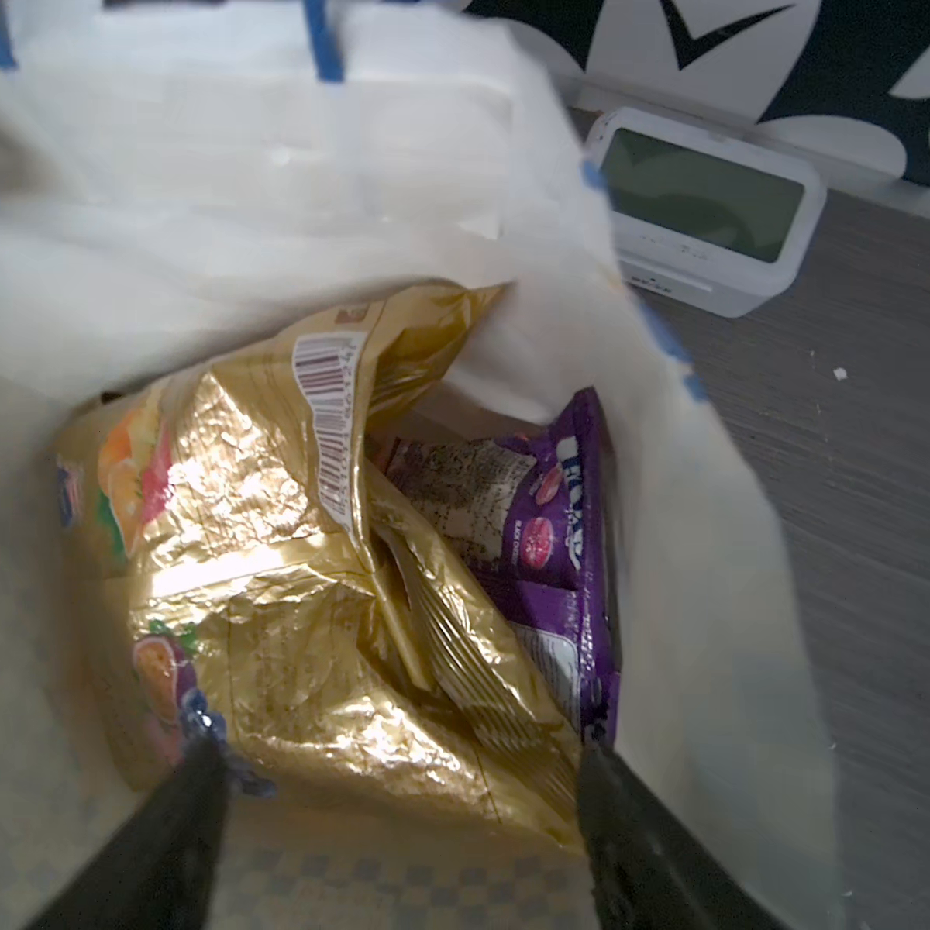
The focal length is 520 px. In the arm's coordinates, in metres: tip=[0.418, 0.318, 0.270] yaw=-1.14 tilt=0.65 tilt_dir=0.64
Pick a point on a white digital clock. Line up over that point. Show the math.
White digital clock: at (716, 204)
Going straight down, the gripper lands at: (447, 686)
Offset right in the image ≈ 0.147 m
Offset up in the image ≈ 0.227 m
Image right, in the arm's axes = (cos(yaw), sin(yaw)) = (cos(-1.14), sin(-1.14)) = (0.418, -0.909)
Image up, in the arm's axes = (-sin(yaw), cos(yaw)) = (0.909, 0.418)
Move = offset right × image right + offset up × image up = 0.147 × (0.418, -0.909) + 0.227 × (0.909, 0.418) = (0.268, -0.039) m
Target = tip + move = (0.418, 0.318) + (0.268, -0.039) = (0.686, 0.279) m
Distance to move = √(0.268² + (-0.039)²) = 0.271 m
Lined up already (within 0.02 m)? 0.271 ≥ 0.02, so no
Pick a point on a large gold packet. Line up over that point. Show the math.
Large gold packet: at (287, 621)
Going straight down, the gripper lands at: (447, 686)
Offset right in the image ≈ -0.048 m
Offset up in the image ≈ 0.017 m
Image right, in the arm's axes = (cos(yaw), sin(yaw)) = (cos(-1.14), sin(-1.14)) = (0.418, -0.909)
Image up, in the arm's axes = (-sin(yaw), cos(yaw)) = (0.909, 0.418)
Move = offset right × image right + offset up × image up = -0.048 × (0.418, -0.909) + 0.017 × (0.909, 0.418) = (-0.005, 0.051) m
Target = tip + move = (0.418, 0.318) + (-0.005, 0.051) = (0.413, 0.369) m
Distance to move = √((-0.005)² + 0.051²) = 0.051 m
Lined up already (within 0.02 m)? 0.051 ≥ 0.02, so no
